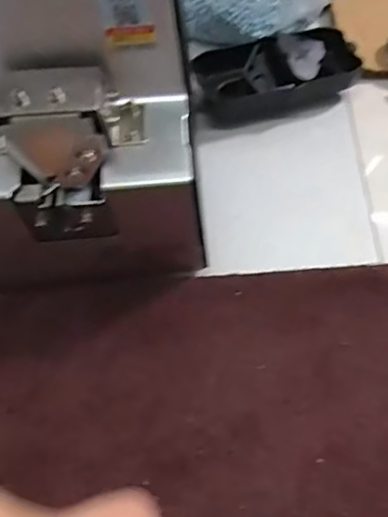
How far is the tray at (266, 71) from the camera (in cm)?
36.2
